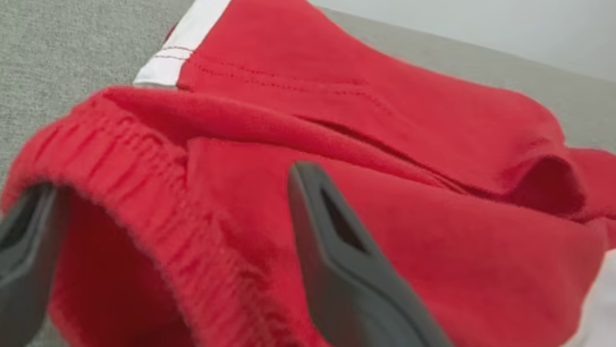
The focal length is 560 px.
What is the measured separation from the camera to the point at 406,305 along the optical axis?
79 mm

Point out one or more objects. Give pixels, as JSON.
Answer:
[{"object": "elastic waistband", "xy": [195, 268]}]

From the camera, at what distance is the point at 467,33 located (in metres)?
0.671

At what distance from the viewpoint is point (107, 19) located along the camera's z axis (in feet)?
0.813

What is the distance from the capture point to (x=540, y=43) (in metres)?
0.716

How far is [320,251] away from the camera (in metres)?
0.087

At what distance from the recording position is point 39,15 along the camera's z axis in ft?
0.736

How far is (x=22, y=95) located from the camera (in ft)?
0.590

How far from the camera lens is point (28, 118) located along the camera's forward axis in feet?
0.567
